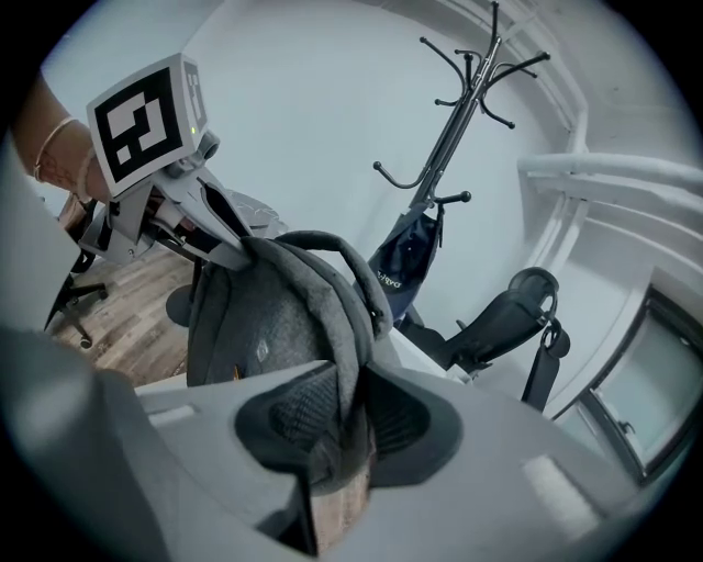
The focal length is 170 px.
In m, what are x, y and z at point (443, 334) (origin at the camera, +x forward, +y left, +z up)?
(1.569, -0.949, -0.570)

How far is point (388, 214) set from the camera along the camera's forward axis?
1.081 metres

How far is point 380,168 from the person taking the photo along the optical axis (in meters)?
0.361

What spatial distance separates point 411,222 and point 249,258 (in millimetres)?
316

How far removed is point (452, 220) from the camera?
109.0 centimetres

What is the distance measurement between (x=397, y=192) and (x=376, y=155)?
0.280 metres

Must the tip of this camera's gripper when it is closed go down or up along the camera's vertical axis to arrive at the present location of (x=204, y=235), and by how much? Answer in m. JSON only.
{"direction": "up", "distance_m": 0.090}

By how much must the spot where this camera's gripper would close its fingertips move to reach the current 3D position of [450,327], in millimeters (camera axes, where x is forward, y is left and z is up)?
(1430, -1023, -441)

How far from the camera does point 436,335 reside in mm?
1254

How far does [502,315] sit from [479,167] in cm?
114.3

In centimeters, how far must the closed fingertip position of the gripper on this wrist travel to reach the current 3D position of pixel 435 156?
46.6

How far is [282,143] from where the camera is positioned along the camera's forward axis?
0.851 meters

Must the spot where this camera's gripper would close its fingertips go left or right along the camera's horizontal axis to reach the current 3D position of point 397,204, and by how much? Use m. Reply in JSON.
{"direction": "right", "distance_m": 0.309}

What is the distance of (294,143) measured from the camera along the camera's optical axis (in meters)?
0.856

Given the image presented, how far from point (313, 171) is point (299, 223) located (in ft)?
1.182

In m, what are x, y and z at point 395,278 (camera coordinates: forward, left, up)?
(0.441, -0.117, 0.005)

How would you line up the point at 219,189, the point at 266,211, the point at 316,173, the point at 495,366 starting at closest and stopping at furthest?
the point at 219,189
the point at 266,211
the point at 316,173
the point at 495,366

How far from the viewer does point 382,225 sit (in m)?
1.115

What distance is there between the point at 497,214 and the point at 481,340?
3.672ft

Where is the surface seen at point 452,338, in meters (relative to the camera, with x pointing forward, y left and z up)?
(0.623, -0.423, -0.250)

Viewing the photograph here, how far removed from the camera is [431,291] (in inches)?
53.09

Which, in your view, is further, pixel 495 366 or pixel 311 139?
pixel 495 366

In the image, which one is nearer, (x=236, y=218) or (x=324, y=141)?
(x=236, y=218)

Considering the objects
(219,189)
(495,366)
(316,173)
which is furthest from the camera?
(495,366)

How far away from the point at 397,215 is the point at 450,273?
68.3cm

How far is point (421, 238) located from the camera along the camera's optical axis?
1.173 ft

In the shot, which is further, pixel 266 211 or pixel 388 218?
pixel 388 218
